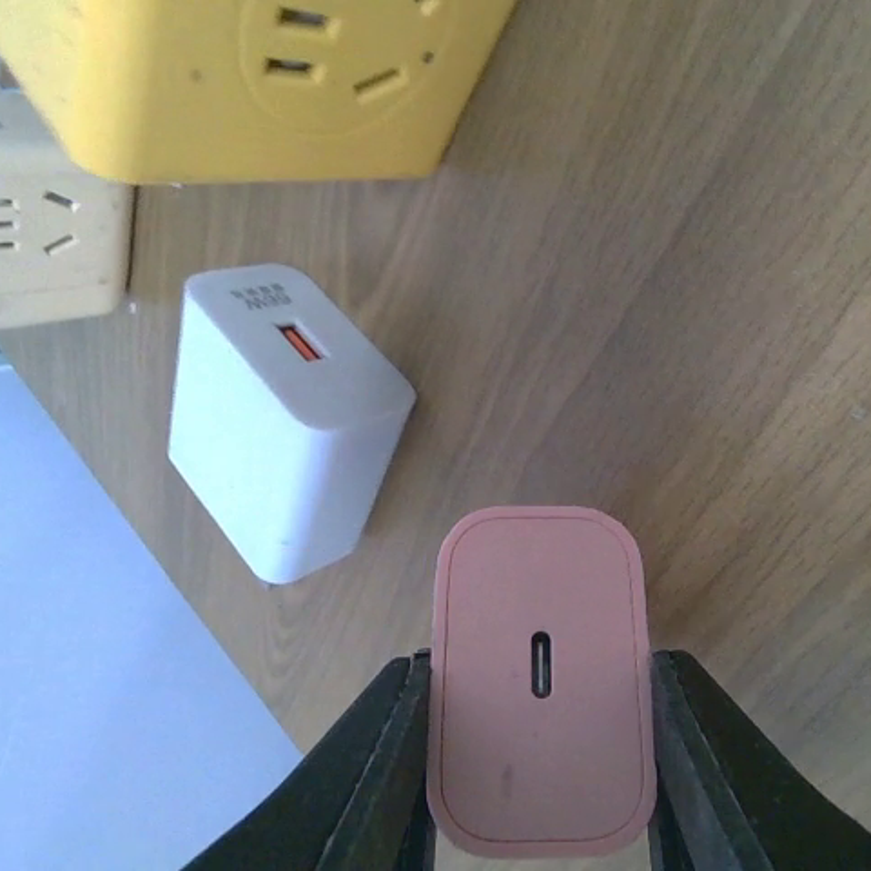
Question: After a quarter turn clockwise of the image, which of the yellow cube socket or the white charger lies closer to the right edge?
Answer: the yellow cube socket

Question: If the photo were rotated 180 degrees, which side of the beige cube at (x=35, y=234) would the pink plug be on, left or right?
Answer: left

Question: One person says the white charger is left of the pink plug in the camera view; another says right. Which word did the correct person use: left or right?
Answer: left

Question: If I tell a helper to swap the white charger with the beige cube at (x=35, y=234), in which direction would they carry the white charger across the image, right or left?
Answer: left

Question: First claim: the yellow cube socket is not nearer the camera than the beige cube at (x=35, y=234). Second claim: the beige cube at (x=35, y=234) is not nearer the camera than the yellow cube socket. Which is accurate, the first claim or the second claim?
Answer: the second claim

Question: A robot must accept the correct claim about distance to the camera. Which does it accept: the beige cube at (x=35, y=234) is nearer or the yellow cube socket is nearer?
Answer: the yellow cube socket is nearer

